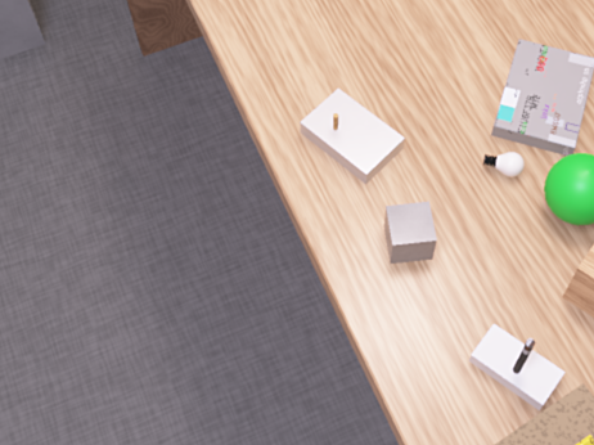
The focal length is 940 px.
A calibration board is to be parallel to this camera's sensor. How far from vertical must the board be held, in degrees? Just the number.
62
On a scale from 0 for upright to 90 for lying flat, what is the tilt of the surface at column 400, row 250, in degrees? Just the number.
1
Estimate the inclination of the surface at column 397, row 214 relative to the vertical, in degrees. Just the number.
90
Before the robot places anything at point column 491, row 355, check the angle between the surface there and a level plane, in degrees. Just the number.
0
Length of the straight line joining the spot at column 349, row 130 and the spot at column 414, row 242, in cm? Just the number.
14.5
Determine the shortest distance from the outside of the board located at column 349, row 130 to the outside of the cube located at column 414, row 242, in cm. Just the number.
4.8
